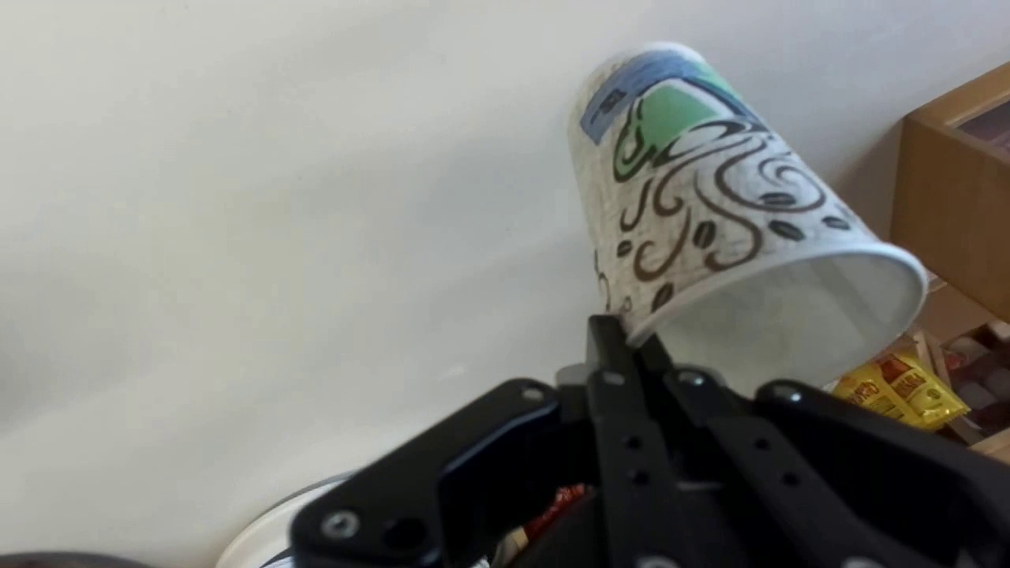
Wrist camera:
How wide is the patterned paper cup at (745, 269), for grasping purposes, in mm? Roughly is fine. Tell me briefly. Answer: My estimate is 64 mm.
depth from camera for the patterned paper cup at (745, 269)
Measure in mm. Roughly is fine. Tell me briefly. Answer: 127 mm, roughly.
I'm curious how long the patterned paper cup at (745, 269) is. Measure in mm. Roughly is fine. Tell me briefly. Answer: close to 122 mm
